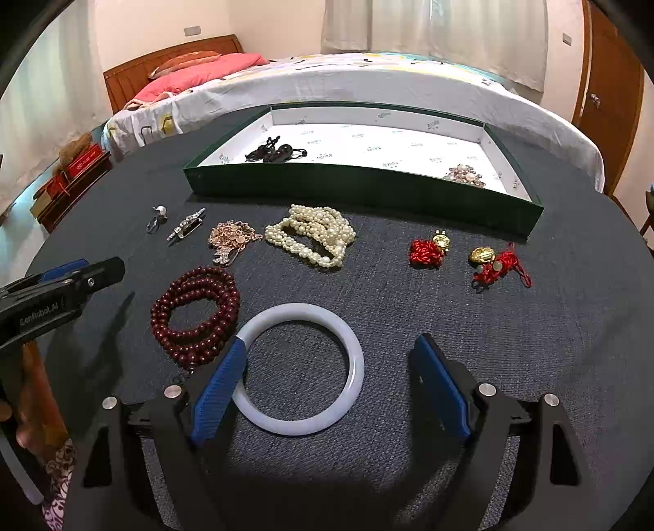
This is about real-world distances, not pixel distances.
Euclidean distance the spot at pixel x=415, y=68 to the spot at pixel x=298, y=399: 81.6 cm
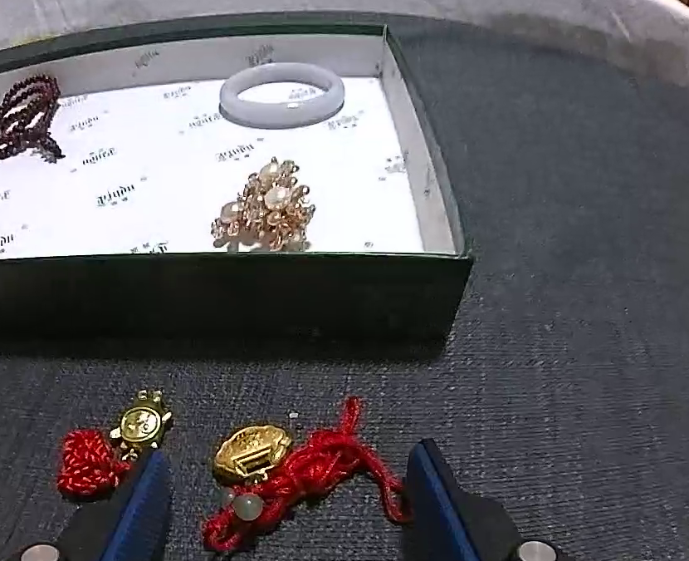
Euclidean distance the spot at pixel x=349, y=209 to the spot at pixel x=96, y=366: 11.2 cm
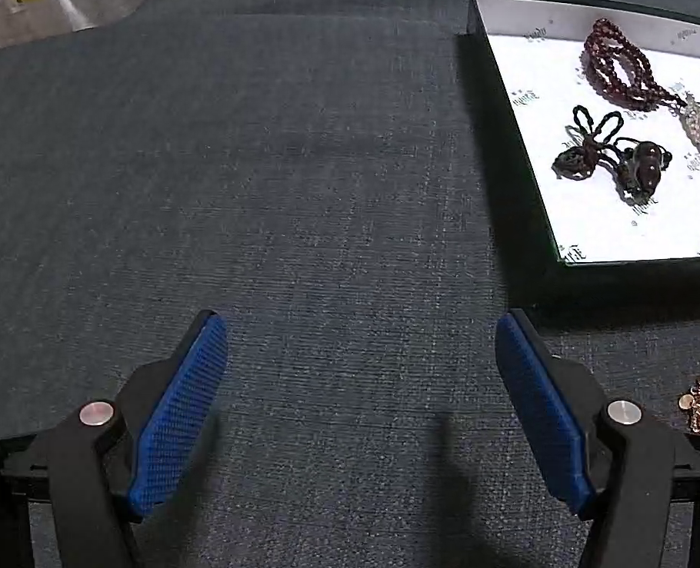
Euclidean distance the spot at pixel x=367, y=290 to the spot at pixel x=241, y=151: 10.0 cm
